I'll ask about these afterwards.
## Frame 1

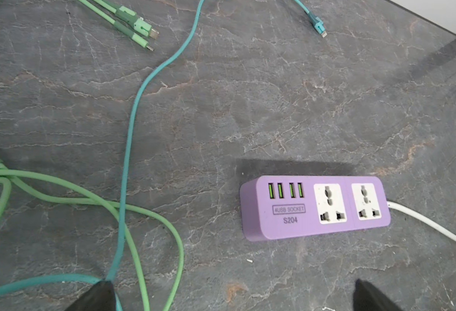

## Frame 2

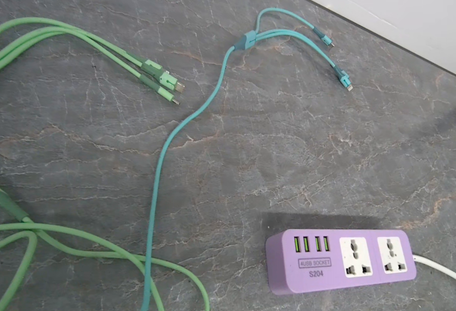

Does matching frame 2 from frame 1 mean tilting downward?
No.
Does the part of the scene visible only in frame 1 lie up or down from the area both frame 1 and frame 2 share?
Down.
